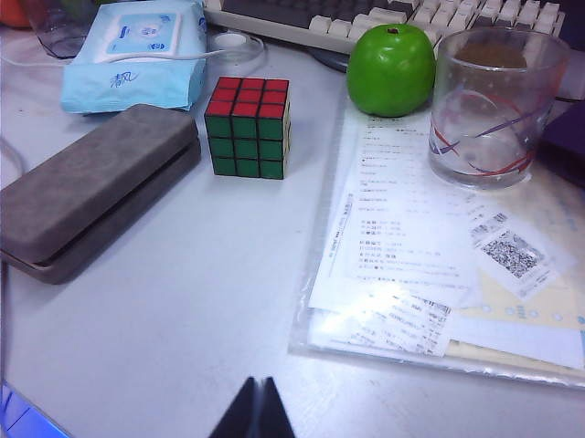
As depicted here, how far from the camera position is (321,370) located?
225mm

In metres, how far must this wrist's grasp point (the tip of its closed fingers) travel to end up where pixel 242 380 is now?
0.14

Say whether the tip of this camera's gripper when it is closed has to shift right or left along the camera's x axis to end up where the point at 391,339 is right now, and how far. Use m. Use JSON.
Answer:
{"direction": "right", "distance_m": 0.062}

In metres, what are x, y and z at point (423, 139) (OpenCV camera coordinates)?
(0.109, -0.068, 0.362)

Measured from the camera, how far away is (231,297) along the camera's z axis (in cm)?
25.8

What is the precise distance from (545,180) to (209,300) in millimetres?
263

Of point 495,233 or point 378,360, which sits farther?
point 495,233

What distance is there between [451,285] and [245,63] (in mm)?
341

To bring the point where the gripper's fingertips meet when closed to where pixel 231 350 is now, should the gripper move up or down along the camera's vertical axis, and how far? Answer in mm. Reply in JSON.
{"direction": "down", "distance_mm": 38}

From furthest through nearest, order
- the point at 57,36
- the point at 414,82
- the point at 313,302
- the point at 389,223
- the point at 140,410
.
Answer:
the point at 57,36
the point at 414,82
the point at 389,223
the point at 313,302
the point at 140,410

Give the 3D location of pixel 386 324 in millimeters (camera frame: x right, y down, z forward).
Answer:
(51, 61, 239)

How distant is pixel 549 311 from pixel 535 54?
0.17 meters

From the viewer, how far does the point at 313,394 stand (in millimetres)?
216

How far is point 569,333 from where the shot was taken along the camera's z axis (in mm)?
232

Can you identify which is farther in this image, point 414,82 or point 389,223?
point 414,82

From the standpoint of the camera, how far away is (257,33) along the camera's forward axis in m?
0.49

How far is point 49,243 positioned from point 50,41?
33.6cm

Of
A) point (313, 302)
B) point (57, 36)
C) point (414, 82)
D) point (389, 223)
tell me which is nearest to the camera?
point (313, 302)

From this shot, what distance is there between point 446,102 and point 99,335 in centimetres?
26.3

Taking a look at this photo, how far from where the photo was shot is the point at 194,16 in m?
0.46

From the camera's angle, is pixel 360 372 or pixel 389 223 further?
pixel 389 223

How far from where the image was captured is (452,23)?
0.44 meters

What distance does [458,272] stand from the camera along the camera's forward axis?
10.28 inches

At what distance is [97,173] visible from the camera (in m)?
0.28

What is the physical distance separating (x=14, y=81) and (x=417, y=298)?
1.525 ft

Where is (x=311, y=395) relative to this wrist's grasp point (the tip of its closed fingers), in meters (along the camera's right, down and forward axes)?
(0.016, 0.055, 0.120)

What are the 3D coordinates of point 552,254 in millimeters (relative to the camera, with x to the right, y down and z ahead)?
(164, 24, 270)
